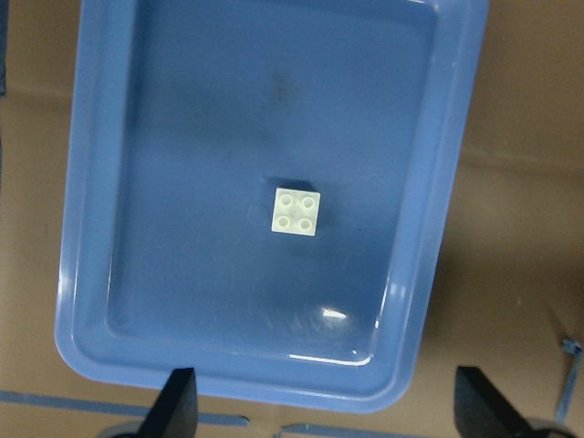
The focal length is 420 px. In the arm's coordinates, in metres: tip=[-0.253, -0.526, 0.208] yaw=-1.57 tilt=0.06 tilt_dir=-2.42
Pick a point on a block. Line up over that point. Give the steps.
Block: pixel (295, 216)
Spot straight below the gripper: (298, 250)
Offset right in the picture ≈ -0.003 m
Offset up in the picture ≈ 0.031 m
Picture right, in the arm's axes = (cos(yaw), sin(yaw)) = (cos(-1.57), sin(-1.57)) = (0.001, -1.000)
Picture up, in the arm's axes = (-sin(yaw), cos(yaw)) = (1.000, 0.001)
Move = offset right * picture right + offset up * picture up = -0.003 * (0.001, -1.000) + 0.031 * (1.000, 0.001) = (0.031, 0.003) m
New position = tip + move = (-0.253, -0.526) + (0.031, 0.003) = (-0.222, -0.523) m
Length of the move = sqrt(0.031^2 + 0.003^2) = 0.031 m
Already lined up (within 0.02 m)? 0.031 >= 0.02, so no
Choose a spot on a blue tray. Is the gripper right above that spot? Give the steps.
Blue tray: pixel (212, 104)
Spot straight below the gripper: (298, 250)
Offset right in the picture ≈ -0.070 m
Offset up in the picture ≈ 0.123 m
Picture right, in the arm's axes = (cos(yaw), sin(yaw)) = (cos(-1.57), sin(-1.57)) = (0.001, -1.000)
Picture up, in the arm's axes = (-sin(yaw), cos(yaw)) = (1.000, 0.001)
Move = offset right * picture right + offset up * picture up = -0.070 * (0.001, -1.000) + 0.123 * (1.000, 0.001) = (0.123, 0.070) m
New position = tip + move = (-0.253, -0.526) + (0.123, 0.070) = (-0.130, -0.456) m
Length of the move = sqrt(0.123^2 + 0.070^2) = 0.142 m
Lined up (within 0.02 m)? 0.142 >= 0.02, so no
